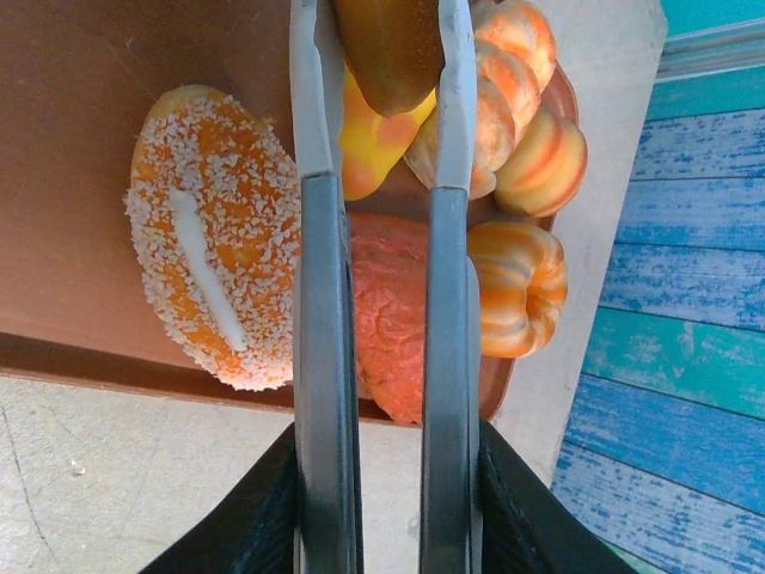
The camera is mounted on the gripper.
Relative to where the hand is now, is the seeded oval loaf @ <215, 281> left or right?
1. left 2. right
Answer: 1
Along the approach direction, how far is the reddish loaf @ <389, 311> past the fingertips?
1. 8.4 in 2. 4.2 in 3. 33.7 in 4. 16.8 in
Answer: 2
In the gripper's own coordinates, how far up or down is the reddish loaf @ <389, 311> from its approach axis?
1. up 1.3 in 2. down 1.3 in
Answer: 2
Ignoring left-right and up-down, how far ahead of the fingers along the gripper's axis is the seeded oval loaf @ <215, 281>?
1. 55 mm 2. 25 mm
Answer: 1
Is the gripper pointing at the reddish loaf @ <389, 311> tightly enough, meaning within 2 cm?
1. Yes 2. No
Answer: 2
